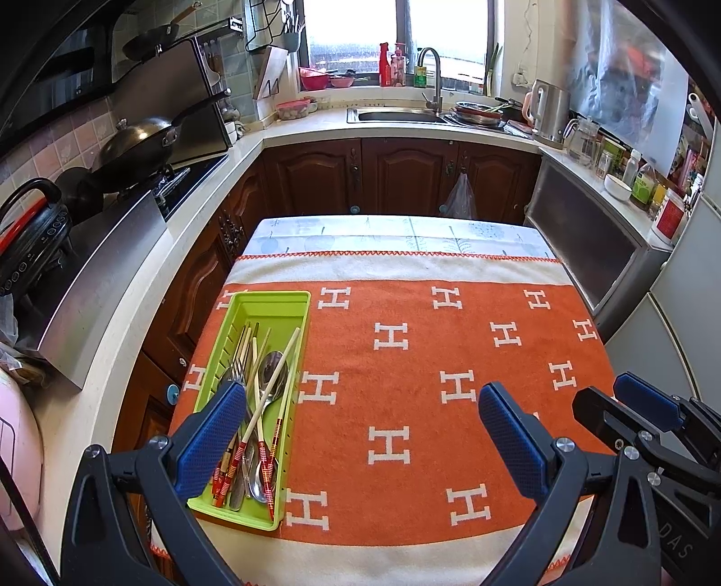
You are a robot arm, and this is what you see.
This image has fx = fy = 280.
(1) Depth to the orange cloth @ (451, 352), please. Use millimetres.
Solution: It's roughly 354 millimetres from the lens.
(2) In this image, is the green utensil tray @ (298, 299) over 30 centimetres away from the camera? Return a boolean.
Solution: true
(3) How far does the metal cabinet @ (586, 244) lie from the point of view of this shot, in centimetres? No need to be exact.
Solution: The metal cabinet @ (586, 244) sits about 66 centimetres away.
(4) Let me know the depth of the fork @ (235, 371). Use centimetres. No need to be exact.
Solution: Maybe 34 centimetres.
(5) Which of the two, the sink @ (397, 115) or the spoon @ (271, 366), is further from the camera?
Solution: The sink is the farther one.
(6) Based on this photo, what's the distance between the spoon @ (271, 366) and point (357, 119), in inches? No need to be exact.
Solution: Estimated: 39 inches.
